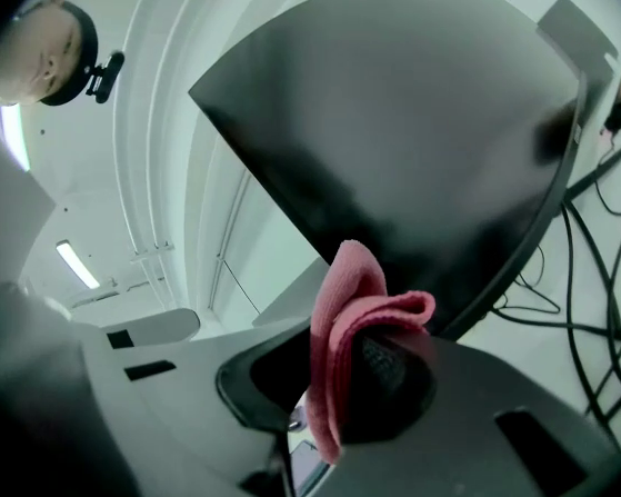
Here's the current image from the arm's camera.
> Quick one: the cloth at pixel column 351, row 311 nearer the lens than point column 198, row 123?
Yes.
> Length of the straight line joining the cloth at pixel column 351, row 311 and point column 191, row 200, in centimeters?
Approx. 143.6 cm.
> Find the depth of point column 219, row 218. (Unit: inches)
Approx. 52.5 in.
